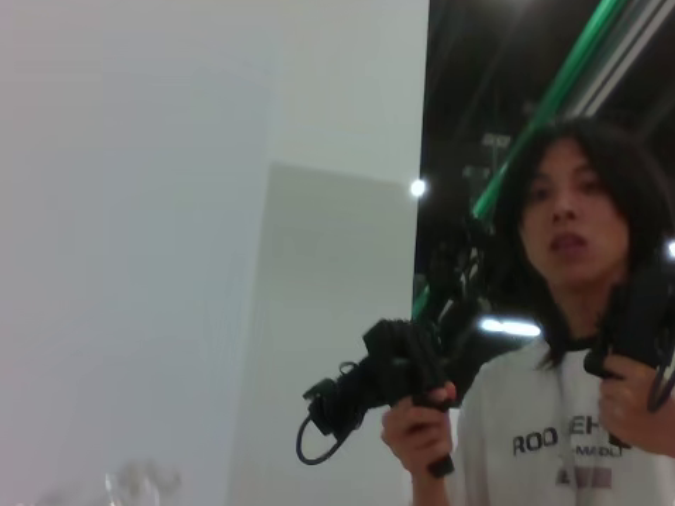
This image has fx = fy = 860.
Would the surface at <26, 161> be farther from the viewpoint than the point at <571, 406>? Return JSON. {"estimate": false}
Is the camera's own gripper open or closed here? It can't be told, because the jaws of the camera's own gripper aren't clearly visible in the photo.
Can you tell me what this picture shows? A person with dark, shoulder-length hair and a light printed T-shirt holds black handheld devices beside a large pale panel, in a dim space with a green beam overhead.
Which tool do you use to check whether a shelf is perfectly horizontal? A spirit level
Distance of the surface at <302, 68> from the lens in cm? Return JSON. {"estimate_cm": 217.6}
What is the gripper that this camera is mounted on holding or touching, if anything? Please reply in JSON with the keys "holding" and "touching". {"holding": null, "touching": null}
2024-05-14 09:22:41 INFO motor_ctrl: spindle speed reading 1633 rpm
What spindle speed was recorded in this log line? The recorded spindle speed was 1633 rpm.
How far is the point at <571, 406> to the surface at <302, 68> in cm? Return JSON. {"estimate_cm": 131.9}
